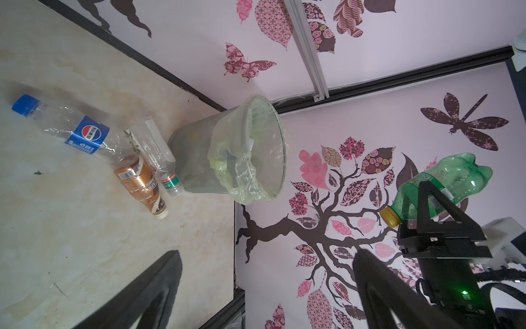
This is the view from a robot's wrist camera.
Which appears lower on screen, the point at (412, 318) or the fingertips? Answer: The point at (412, 318).
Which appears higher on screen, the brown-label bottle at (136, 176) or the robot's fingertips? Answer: The brown-label bottle at (136, 176).
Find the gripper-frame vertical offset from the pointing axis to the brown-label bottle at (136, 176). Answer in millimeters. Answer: Down: 126 millimeters.
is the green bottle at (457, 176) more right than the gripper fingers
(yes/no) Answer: Yes.
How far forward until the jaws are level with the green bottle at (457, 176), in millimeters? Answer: About 178 millimeters.
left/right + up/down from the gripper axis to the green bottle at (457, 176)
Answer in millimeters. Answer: Right: 304 millimeters and down: 67 millimeters.
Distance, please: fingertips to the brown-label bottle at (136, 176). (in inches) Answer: About 16.2 inches.
